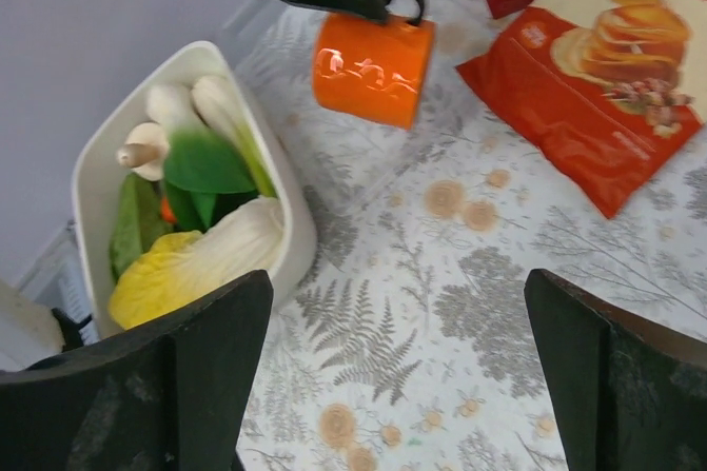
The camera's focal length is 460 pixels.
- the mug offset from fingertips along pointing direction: 9 inches
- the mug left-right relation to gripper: Left
